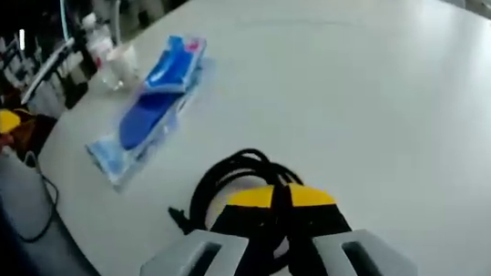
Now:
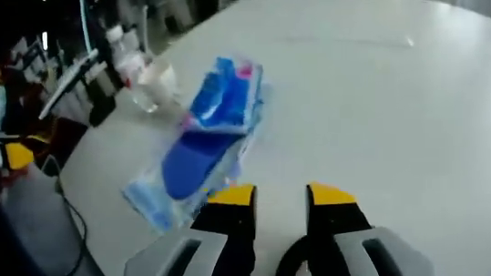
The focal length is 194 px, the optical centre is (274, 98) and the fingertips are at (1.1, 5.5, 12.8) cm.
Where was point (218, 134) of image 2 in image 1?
[163, 93]
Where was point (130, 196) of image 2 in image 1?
[92, 149]
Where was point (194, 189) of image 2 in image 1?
[141, 139]
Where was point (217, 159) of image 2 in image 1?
[161, 115]
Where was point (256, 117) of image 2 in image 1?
[194, 79]
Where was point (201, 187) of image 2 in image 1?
[147, 137]
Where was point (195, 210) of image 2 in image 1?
[139, 155]
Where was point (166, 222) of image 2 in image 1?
[116, 166]
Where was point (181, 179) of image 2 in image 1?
[132, 133]
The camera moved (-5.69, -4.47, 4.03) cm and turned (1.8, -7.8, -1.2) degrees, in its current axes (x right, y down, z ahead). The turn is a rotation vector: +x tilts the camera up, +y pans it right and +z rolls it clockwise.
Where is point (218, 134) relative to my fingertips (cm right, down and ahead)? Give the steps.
Same point in image 1: (163, 93)
Lens distortion: large, but it has little effect on this depth
With the camera's turn undone = (163, 93) rotated by (-1.8, 7.8, 1.2) degrees = (196, 97)
Shift in y = 97 − 134 = -37 px
Pixels from centre = 97 − 98 = -1 px
Depth = (focal length × move down − pixels from centre × move ahead) ÷ shift = (194 × (-4.47) − (-1) × 4.03) ÷ (-37) = (-867.18 − (-4.03)) ÷ (-37) = -863.15 ÷ (-37) = 23.3 cm
Right of the camera ≈ -7.1 cm
Down from the camera ≈ 4.5 cm
From the fingertips = (right, down, depth) − fingertips = (-7.1, 4.5, 23.3) − (1.1, 5.5, 12.8) = (-8.2, -1.0, 10.5) cm
Is that point where the fingertips would close? no
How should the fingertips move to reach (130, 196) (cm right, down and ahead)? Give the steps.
Same point in image 1: (92, 149)
Lens distortion: too large to triangulate
Depth by eye ≈ 16.0 cm
Right of the camera ≈ -17.2 cm
Down from the camera ≈ 11.6 cm
From the fingertips = (right, down, depth) − fingertips = (-17.2, 11.6, 16.0) − (1.1, 5.5, 12.8) = (-18.3, 6.1, 3.2) cm
Is that point where the fingertips would close? no
